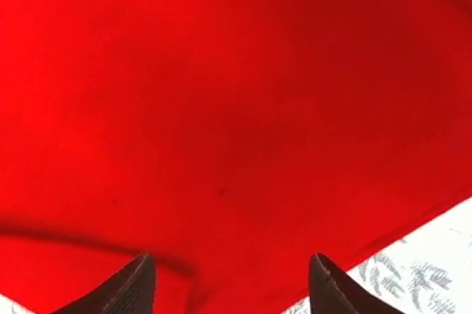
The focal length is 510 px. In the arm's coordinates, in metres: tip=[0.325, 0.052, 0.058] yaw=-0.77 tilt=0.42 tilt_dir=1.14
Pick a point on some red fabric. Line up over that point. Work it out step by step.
Red fabric: pixel (227, 79)
Where the gripper would land: (250, 194)
Offset right in the image ≈ -0.009 m
Offset up in the image ≈ 0.043 m
Image right, in the arm's axes = (cos(yaw), sin(yaw)) = (cos(-0.77), sin(-0.77)) = (0.718, -0.696)
Image up, in the arm's axes = (-sin(yaw), cos(yaw)) = (0.696, 0.718)
Move = offset right × image right + offset up × image up = -0.009 × (0.718, -0.696) + 0.043 × (0.696, 0.718) = (0.023, 0.037) m
New position = tip + move = (0.325, 0.052) + (0.023, 0.037) = (0.348, 0.089) m
Distance to move = √(0.023² + 0.037²) = 0.044 m
Lined up already (within 0.02 m)? 0.044 ≥ 0.02, so no
